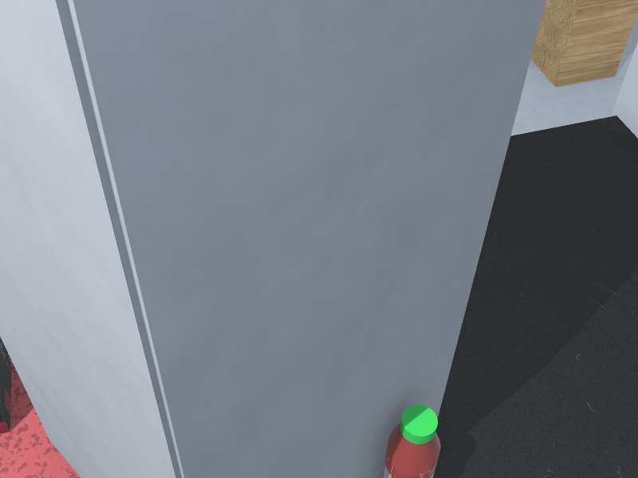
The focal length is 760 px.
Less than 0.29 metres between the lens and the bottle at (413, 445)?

no

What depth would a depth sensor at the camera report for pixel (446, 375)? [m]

0.711 metres

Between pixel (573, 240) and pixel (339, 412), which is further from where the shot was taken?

pixel (573, 240)

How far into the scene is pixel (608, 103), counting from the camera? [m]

2.549 metres

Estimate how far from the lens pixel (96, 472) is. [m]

0.637 metres

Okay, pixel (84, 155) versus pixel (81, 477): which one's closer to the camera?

pixel (84, 155)

